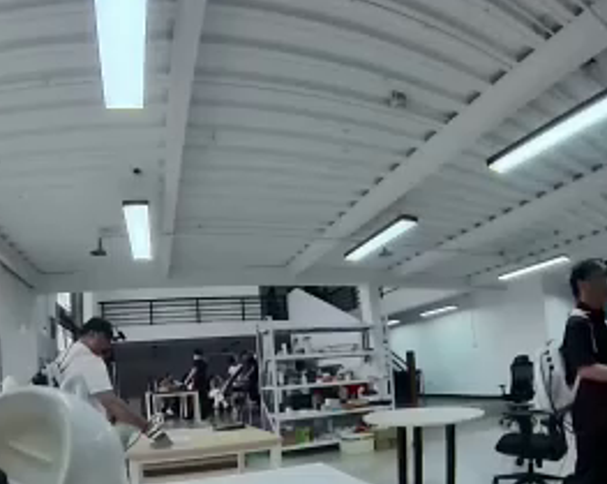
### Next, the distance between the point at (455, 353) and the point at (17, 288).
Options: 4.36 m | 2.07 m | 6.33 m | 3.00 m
6.33 m

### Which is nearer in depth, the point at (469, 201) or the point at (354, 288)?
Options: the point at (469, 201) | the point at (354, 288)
the point at (469, 201)

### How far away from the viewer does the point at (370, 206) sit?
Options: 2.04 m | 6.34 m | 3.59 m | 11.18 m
3.59 m

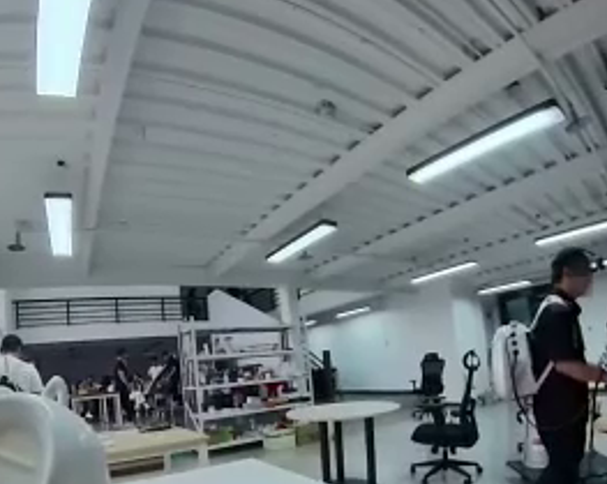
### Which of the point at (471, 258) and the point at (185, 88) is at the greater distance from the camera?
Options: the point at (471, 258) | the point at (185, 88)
the point at (471, 258)

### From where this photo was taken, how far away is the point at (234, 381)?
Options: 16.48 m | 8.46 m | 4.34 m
4.34 m

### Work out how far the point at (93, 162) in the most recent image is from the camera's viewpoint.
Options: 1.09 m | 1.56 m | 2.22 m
2.22 m

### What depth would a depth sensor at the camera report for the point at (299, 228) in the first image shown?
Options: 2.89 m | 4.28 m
4.28 m

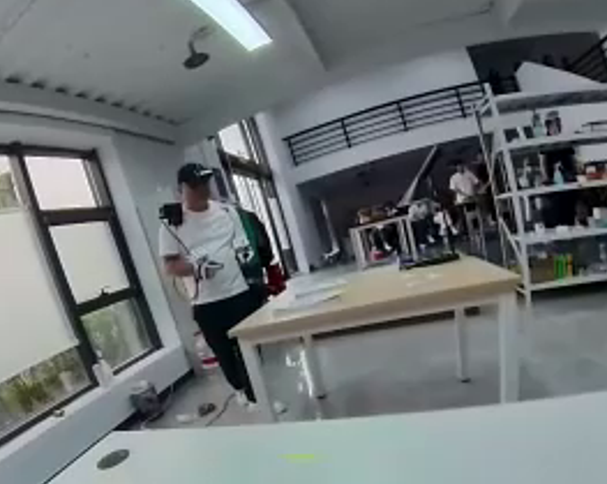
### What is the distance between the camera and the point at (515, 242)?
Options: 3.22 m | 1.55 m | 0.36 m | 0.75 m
3.22 m

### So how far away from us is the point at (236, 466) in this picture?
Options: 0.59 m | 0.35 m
0.35 m

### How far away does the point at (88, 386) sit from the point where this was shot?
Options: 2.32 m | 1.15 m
2.32 m

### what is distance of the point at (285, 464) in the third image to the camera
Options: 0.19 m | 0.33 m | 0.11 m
0.33 m

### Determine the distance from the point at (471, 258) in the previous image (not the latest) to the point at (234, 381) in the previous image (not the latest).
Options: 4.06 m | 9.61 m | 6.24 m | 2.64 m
4.06 m

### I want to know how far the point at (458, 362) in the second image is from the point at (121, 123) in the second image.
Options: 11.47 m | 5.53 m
5.53 m

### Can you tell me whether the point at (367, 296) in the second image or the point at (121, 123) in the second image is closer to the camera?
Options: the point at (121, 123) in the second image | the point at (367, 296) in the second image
the point at (121, 123) in the second image

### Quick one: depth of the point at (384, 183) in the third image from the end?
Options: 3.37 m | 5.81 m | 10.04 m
3.37 m

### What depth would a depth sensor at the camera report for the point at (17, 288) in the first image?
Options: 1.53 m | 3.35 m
3.35 m

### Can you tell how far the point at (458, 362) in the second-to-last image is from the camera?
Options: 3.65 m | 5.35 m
5.35 m

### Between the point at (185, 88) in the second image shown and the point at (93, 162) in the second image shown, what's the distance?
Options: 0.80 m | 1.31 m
0.80 m

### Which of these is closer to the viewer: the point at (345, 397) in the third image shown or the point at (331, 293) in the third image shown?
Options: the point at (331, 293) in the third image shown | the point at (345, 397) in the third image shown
the point at (331, 293) in the third image shown

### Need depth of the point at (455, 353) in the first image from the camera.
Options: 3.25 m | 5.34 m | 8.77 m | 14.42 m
5.34 m

